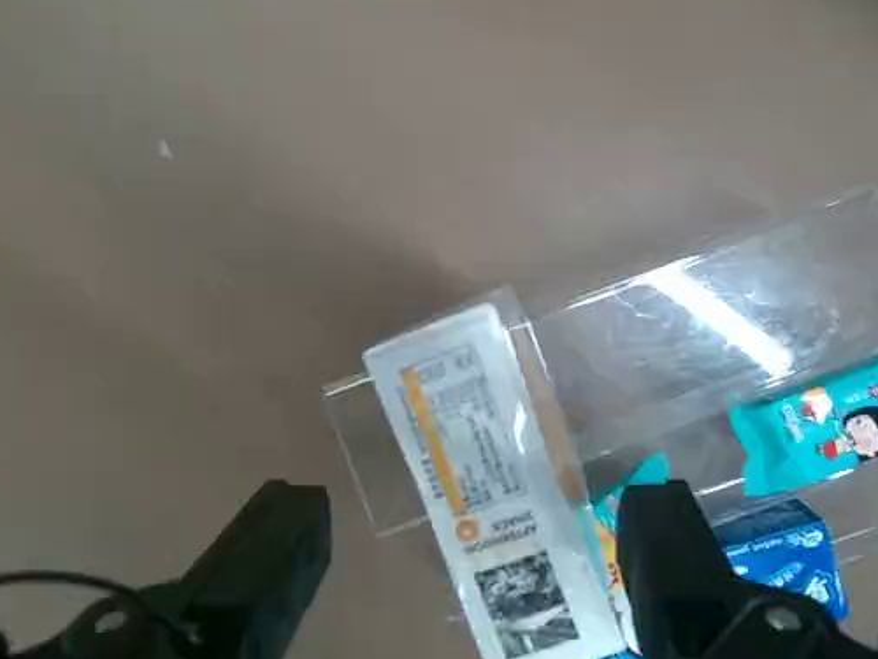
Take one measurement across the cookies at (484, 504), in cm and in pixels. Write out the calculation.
Actual size ≈ 3.4 cm
Endpoints: (432, 525), (556, 476)
Apparent size = sqrt((556 - 432)^2 + (525 - 476)^2) = 133 px
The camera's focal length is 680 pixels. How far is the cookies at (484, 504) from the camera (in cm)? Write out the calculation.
Depth = focal length * actual size / apparent size = 680 * 3.4 / 133 = 17.4 cm
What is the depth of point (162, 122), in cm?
47.5
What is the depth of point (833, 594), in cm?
39.9
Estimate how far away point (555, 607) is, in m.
0.171
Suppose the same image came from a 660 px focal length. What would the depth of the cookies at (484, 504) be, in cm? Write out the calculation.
Depth = focal length * actual size / apparent size = 660 * 3.4 / 133 = 16.9 cm
